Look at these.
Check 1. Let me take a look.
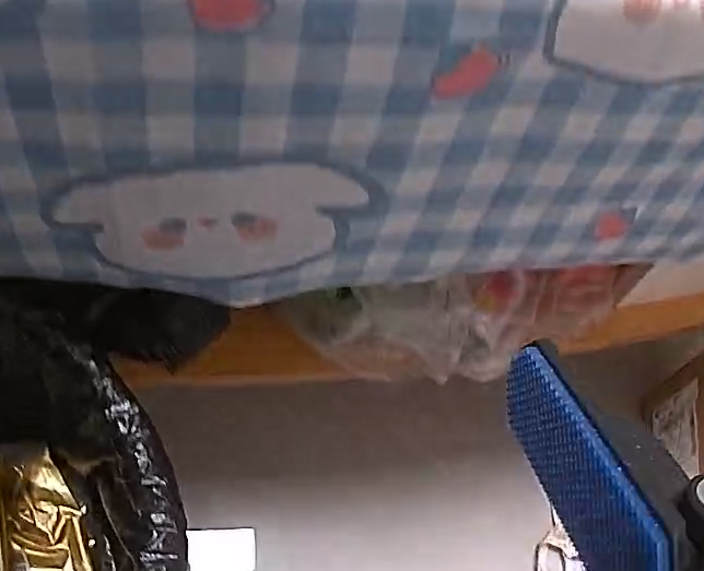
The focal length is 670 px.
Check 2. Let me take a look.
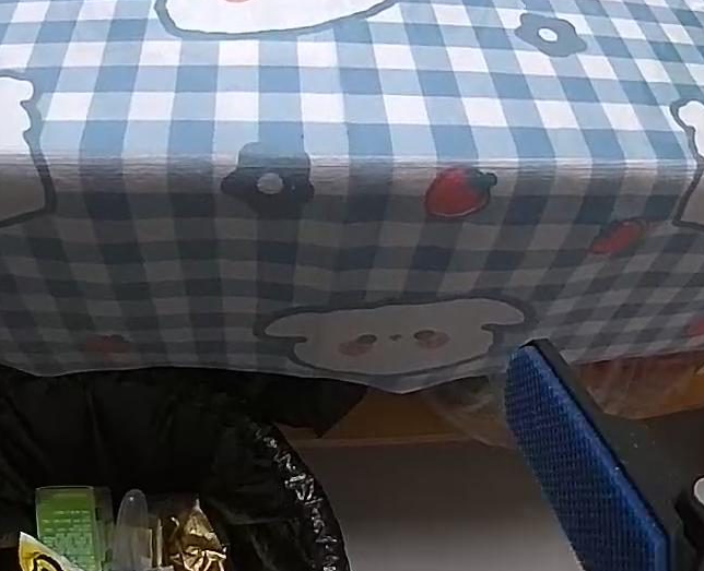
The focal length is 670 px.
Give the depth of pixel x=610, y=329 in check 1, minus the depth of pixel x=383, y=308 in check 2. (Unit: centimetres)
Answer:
19.7 centimeters
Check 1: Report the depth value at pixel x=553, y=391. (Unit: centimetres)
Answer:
10.4 centimeters
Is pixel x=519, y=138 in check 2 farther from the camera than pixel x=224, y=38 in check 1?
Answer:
yep
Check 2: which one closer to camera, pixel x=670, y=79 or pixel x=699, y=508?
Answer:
pixel x=699, y=508
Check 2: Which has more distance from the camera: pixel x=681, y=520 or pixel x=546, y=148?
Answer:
pixel x=546, y=148
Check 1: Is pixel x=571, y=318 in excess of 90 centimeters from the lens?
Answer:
nope
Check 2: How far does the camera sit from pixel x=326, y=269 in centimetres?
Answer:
26.4 centimeters
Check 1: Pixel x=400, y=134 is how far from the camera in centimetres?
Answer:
22.6 centimeters
